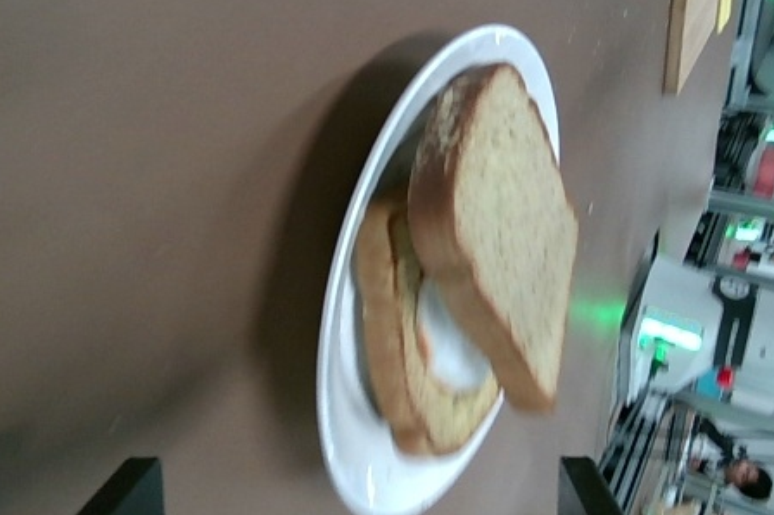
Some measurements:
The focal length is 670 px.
sideways offset the white plate @ (386, 486) vs gripper
Measure in mm. Don't use digits. Answer: Right by two millimetres.
L/R offset to the top slice @ (493, 218) from the tips, in mm? Don't use digits. Answer: Right by forty-five millimetres.
How far should the end effector advance along its axis to be level with the top slice @ (493, 218), in mm? Don't use digits. Answer: One hundred two millimetres.
In the gripper frame, what's the up/down move from the current aim to the white plate @ (386, 486), in mm? Don't use digits. Answer: Down by sixty-nine millimetres.
